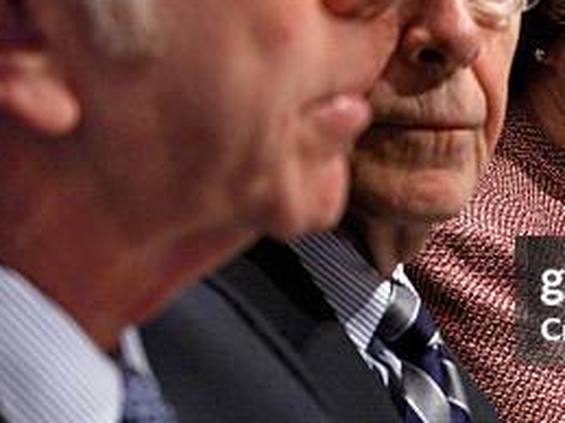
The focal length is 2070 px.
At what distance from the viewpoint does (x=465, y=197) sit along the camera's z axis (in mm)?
1723

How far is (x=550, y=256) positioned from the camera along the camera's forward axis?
200 cm

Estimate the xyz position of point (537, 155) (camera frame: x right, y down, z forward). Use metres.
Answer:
(0.26, -0.06, 2.13)

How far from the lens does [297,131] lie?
1019 millimetres

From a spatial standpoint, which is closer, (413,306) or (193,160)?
(193,160)

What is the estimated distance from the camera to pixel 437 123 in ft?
5.59

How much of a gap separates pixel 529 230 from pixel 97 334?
105 cm

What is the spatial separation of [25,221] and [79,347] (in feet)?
0.21

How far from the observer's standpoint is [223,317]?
1.27 meters

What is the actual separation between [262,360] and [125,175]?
1.01 ft

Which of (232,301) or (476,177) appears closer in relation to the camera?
(232,301)

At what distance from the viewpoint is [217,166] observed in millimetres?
990

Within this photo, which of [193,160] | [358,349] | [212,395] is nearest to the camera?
[193,160]

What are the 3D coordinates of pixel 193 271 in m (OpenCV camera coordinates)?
(-0.04, 0.03, 1.04)

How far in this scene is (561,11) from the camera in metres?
2.21

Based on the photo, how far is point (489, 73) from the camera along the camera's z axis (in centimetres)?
176

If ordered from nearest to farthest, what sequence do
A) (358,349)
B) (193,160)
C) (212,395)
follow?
(193,160), (212,395), (358,349)

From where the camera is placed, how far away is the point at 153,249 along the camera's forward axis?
1008mm

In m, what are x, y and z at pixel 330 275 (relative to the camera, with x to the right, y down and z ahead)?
(0.04, 0.05, 1.59)

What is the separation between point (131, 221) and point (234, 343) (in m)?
0.27

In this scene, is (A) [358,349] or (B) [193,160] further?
(A) [358,349]

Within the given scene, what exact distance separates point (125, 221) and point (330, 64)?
0.43 ft

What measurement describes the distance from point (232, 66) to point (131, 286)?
12 centimetres
